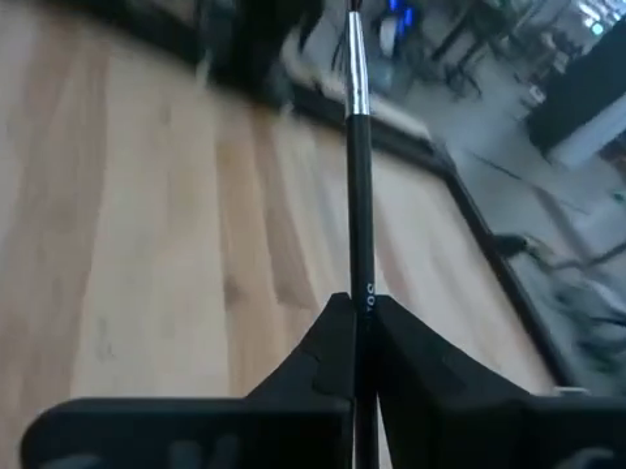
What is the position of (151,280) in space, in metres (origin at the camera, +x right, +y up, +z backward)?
(-0.103, -0.030, -0.274)

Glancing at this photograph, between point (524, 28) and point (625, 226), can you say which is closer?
point (625, 226)

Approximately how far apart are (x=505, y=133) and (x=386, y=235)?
4814 millimetres

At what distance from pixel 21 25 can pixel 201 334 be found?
0.303 meters

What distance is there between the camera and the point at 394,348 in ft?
0.249

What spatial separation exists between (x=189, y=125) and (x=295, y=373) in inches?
14.60

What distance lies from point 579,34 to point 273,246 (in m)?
5.183

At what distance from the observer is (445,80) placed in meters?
4.520

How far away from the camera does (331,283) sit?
1.216ft

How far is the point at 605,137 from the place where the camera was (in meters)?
4.201

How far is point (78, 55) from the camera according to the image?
0.371 m

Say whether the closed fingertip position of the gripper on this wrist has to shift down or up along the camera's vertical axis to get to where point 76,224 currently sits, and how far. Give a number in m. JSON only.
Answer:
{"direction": "up", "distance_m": 0.025}

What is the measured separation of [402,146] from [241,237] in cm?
36.5

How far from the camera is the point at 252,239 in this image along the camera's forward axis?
1.148 feet

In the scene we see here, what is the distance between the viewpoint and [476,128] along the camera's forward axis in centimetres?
424.3

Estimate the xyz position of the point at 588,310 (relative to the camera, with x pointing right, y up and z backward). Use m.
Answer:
(1.993, -0.551, -2.995)

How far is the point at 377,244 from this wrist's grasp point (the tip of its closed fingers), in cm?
34.7

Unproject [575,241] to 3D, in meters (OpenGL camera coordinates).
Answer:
(2.345, -0.064, -3.709)

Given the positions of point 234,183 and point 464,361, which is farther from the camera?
point 234,183

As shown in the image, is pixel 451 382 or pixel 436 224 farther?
pixel 436 224

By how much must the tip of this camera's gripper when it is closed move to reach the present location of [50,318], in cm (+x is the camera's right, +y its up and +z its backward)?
(-15.2, -2.6, -11.7)

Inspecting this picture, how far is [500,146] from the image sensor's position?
14.152 ft

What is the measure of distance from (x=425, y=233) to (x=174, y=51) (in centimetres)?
35.6

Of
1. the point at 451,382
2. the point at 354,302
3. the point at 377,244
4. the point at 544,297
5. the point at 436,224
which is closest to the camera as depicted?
the point at 451,382

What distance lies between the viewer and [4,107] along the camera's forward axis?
11.55 inches

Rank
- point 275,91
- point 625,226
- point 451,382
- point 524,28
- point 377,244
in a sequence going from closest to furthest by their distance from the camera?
point 451,382
point 377,244
point 275,91
point 625,226
point 524,28

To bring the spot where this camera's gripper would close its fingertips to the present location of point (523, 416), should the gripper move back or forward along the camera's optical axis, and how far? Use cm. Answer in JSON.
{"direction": "back", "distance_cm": 7.2}
